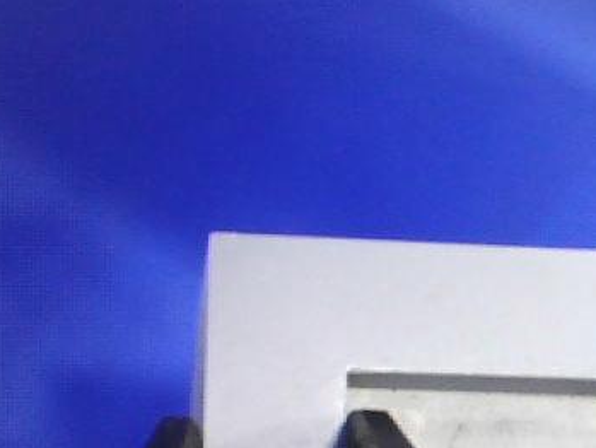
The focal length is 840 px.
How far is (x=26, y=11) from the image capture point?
316mm

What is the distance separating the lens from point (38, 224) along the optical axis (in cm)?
34.7

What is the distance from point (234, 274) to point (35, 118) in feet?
0.836

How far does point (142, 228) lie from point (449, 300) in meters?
0.250

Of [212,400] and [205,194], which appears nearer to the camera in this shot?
[212,400]

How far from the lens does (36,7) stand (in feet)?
1.021

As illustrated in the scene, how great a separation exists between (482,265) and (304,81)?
0.503 ft

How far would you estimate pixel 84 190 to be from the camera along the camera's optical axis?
1.182ft

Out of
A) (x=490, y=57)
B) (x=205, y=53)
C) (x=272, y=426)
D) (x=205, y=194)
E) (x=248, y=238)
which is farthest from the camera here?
(x=205, y=194)

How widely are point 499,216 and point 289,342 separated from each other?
15.8 cm

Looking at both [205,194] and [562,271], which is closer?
[562,271]

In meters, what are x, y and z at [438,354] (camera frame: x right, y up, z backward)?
(0.019, -0.018, -0.115)

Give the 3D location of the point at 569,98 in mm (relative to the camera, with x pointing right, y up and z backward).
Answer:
(71, 33, -227)

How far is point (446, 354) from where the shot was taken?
0.377 ft

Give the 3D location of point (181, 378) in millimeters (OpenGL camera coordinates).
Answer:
(-44, -58, -314)

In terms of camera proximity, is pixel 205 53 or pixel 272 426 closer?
pixel 272 426

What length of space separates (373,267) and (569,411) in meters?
0.033

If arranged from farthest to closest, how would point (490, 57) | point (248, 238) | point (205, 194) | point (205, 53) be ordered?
point (205, 194) → point (205, 53) → point (490, 57) → point (248, 238)

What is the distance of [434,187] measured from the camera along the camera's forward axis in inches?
10.47

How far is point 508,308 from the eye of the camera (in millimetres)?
118

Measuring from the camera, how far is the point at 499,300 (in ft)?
0.392

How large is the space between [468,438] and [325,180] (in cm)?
18.0

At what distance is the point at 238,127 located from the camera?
0.964 ft
